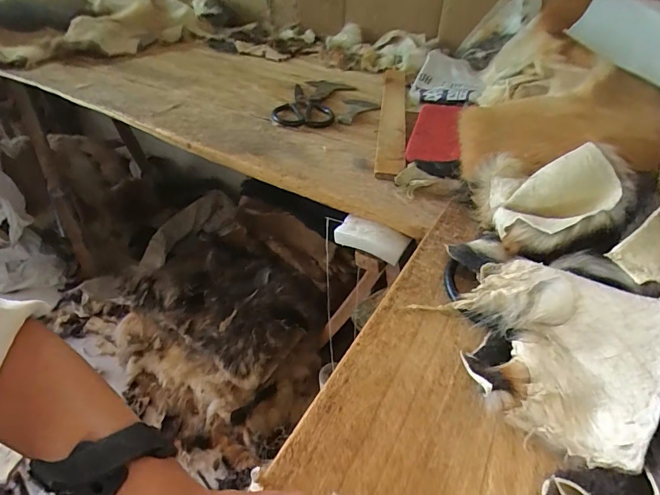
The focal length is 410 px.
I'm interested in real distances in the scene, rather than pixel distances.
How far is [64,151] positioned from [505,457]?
182.1 cm

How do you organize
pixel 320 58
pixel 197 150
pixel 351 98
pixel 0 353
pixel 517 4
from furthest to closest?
pixel 320 58, pixel 517 4, pixel 351 98, pixel 197 150, pixel 0 353

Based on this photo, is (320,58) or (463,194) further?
(320,58)

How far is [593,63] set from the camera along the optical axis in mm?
484

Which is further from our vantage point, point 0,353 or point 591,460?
point 591,460

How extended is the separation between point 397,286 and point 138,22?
3.334 feet

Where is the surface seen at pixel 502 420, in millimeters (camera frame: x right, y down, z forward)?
(128, 128, 302)

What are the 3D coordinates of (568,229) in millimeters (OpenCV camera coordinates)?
(203, -15, 347)

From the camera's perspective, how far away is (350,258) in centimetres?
123.1

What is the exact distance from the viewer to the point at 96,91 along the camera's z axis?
80.5cm

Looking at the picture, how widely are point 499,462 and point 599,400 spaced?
0.084 m

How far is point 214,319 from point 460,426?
1015 mm

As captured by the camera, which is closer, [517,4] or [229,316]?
[517,4]

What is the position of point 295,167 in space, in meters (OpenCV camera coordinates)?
(-0.051, -0.118, 0.601)

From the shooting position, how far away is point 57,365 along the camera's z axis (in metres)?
0.259

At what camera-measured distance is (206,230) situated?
1.700 meters

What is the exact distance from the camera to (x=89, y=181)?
64.57 inches

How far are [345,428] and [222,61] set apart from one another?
941mm

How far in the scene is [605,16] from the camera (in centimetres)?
47.6

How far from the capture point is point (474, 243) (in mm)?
414

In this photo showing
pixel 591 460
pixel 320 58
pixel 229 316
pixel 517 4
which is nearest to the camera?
pixel 591 460

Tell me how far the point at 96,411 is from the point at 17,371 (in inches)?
2.18

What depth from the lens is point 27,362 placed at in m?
0.254
